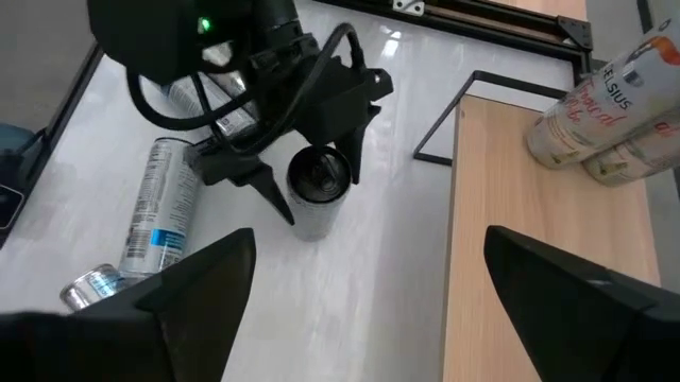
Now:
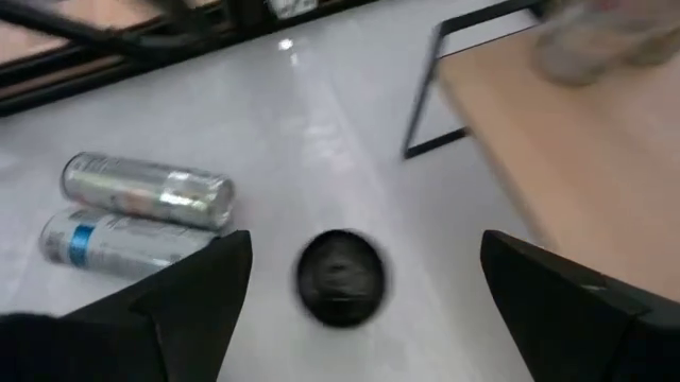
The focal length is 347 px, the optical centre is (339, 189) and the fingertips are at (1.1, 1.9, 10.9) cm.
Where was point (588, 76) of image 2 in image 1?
[549, 161]
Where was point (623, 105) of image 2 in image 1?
[562, 199]
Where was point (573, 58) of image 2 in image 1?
[544, 141]
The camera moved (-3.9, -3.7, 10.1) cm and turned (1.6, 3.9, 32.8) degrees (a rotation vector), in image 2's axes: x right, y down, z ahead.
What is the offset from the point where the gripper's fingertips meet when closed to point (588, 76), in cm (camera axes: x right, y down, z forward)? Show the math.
In image 1: (549, 161)
Lens distortion: small
Without the rotation = (549, 161) rotated by (-1.6, -3.9, -32.8) degrees = (475, 73)
Disparity in x = 475 - 588 = -113 px
Pixels from centre = 475 - 339 = 136 px
Depth = (focal length × move right - pixels from centre × move ahead) / disparity = (347 × (-3.9) - 136 × 10.1) / (-113) = (-1353.3 - 1373.6) / (-113) = -2726.9 / (-113) = 24.1 cm
Right of the camera ≈ 17.5 cm
Down from the camera ≈ -8.0 cm
From the fingertips = (right, down, depth) - fingertips = (17.5, -8.0, 24.1) - (1.1, 1.9, 10.9) = (16.4, -9.9, 13.2) cm
Between the fingers? no
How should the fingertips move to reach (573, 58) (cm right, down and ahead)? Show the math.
In image 1: (544, 141)
Lens distortion: small
Without the rotation = (544, 141) rotated by (-1.6, -3.9, -32.8) degrees = (460, 59)
Disparity in x = 460 - 573 = -113 px
Pixels from centre = 460 - 339 = 121 px
Depth = (focal length × move right - pixels from centre × move ahead) / disparity = (347 × (-3.9) - 121 × 10.1) / (-113) = (-1353.3 - 1222.1) / (-113) = -2575.4 / (-113) = 22.8 cm
Right of the camera ≈ 15.6 cm
Down from the camera ≈ -8.7 cm
From the fingertips = (right, down, depth) - fingertips = (15.6, -8.7, 22.8) - (1.1, 1.9, 10.9) = (14.5, -10.6, 11.9) cm
Between the fingers? no
